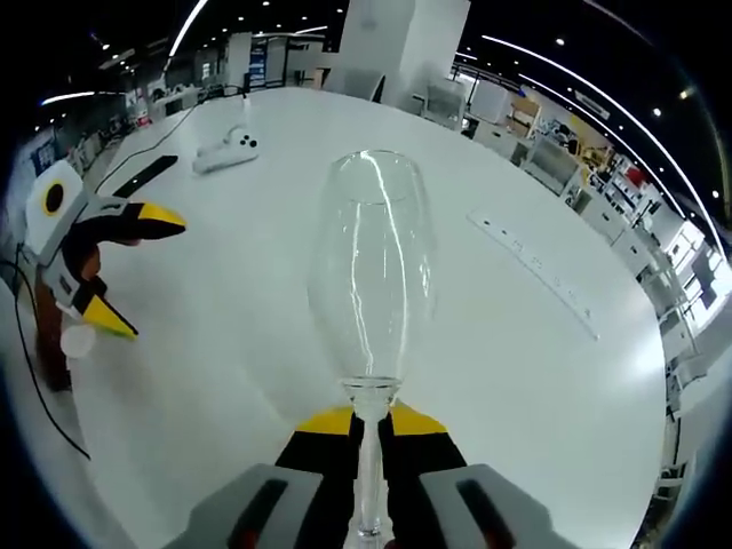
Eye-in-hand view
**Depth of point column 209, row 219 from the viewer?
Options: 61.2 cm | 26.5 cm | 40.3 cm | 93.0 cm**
26.5 cm

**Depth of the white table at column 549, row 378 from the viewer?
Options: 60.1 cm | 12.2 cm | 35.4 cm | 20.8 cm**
20.8 cm

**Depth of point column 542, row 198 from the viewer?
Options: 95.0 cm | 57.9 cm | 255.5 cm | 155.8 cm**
57.9 cm

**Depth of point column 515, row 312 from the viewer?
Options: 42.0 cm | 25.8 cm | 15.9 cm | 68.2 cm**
25.8 cm

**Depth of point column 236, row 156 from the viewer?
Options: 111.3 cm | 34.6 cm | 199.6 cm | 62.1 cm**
34.6 cm

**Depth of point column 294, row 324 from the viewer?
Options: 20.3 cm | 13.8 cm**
20.3 cm

